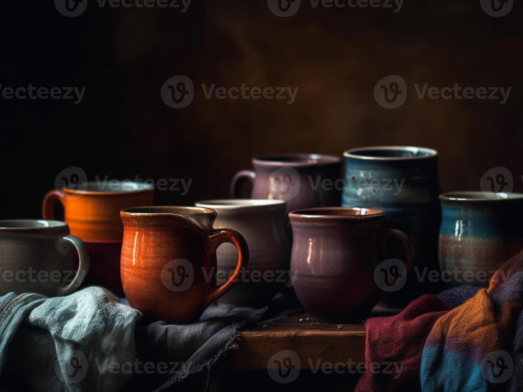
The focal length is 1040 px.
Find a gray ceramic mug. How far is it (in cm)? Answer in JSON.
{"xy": [28, 258], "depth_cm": 104.8}
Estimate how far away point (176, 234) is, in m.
0.995
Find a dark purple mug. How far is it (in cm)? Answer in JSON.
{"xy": [344, 262], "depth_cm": 101.4}
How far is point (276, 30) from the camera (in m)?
1.404
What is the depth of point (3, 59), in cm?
135.3
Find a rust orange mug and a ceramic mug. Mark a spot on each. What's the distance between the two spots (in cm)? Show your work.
Rust orange mug: at (175, 261), depth ≈ 99.2 cm
Ceramic mug: at (399, 202), depth ≈ 109.6 cm
Difference across the image ≈ 23.6 cm
Depth difference = 109.6 - 99.2 = 10.4 cm
Total distance = √(difference across the image² + depth difference²) = √(23.6² + 10.4²) = 25.8 cm
